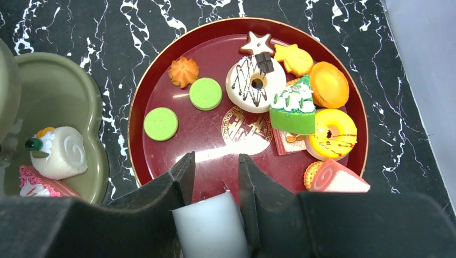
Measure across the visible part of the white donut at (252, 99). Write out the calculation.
Real span ≈ 5.7 cm
Edges: (232, 66), (273, 95)
Span in the image = sqrt((273 - 232)^2 + (95 - 66)^2) = 50 px
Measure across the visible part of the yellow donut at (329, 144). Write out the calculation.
Real span ≈ 6.7 cm
Edges: (322, 160), (343, 111)
Span in the image = sqrt((343 - 322)^2 + (160 - 111)^2) = 53 px
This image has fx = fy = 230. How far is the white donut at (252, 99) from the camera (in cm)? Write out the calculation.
Distance = focal length * real span / span in the image = 230 * 5.7 / 50 = 26.2 cm
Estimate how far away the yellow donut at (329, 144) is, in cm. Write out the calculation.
Distance = focal length * real span / span in the image = 230 * 6.7 / 53 = 29.1 cm
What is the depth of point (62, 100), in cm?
31.3
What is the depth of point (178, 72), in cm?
31.4
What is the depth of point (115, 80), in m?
0.33
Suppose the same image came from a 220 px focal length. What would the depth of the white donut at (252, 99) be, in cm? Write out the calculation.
Distance = focal length * real span / span in the image = 220 * 5.7 / 50 = 25.1 cm
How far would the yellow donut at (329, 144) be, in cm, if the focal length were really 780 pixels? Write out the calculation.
Distance = focal length * real span / span in the image = 780 * 6.7 / 53 = 98.6 cm
